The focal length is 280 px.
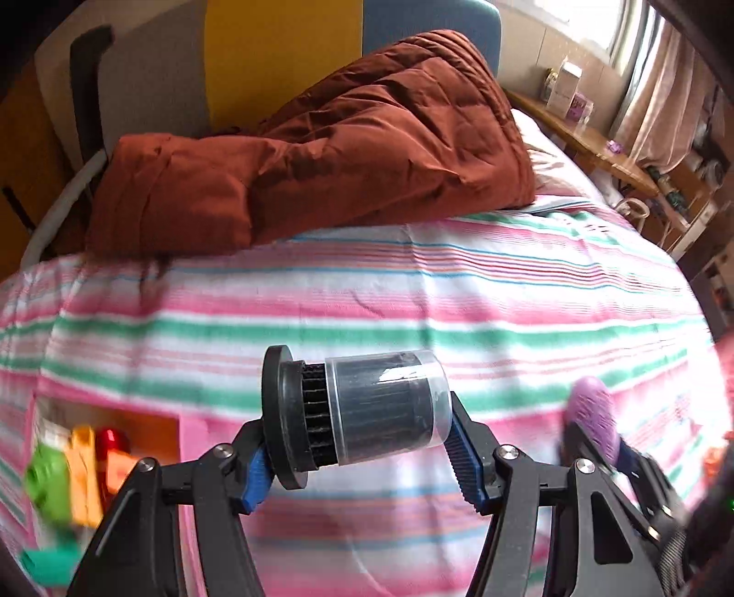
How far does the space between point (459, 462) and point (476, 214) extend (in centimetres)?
24.6

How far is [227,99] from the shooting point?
1.524 ft

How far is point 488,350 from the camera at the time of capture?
183 millimetres

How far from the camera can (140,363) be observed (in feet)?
0.50

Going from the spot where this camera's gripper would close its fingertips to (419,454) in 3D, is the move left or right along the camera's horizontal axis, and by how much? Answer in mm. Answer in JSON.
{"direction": "right", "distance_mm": 32}

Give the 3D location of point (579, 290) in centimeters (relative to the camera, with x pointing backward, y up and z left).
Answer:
(-22.2, 3.0, -21.7)

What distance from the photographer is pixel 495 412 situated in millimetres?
162

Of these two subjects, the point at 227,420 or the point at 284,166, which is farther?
the point at 284,166

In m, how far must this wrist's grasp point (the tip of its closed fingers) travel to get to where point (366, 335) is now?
0.06

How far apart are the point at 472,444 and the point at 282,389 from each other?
0.06m

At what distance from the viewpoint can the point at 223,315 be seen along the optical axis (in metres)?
0.18

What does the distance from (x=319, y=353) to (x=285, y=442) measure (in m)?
0.10

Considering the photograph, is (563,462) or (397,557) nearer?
(397,557)

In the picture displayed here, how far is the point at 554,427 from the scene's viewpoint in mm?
157

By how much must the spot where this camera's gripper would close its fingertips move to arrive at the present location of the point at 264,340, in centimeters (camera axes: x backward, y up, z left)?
(-4.3, 2.2, 6.4)

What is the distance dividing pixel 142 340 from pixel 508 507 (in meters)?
0.23

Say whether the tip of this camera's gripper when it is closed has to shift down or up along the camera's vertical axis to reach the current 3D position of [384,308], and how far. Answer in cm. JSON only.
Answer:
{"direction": "up", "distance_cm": 4.3}

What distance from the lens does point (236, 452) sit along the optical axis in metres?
0.07

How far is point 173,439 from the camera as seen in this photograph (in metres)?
0.12

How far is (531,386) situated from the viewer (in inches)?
6.74

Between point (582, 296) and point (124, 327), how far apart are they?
420mm

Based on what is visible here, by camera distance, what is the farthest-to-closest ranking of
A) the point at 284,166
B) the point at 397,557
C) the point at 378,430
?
the point at 284,166
the point at 397,557
the point at 378,430

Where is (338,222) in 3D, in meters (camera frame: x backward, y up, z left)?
(-0.215, 0.078, 0.020)

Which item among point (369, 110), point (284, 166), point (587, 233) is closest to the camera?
point (284, 166)

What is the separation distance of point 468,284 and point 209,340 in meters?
0.19

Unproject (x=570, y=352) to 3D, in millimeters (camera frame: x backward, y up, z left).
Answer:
(-188, -27, -173)
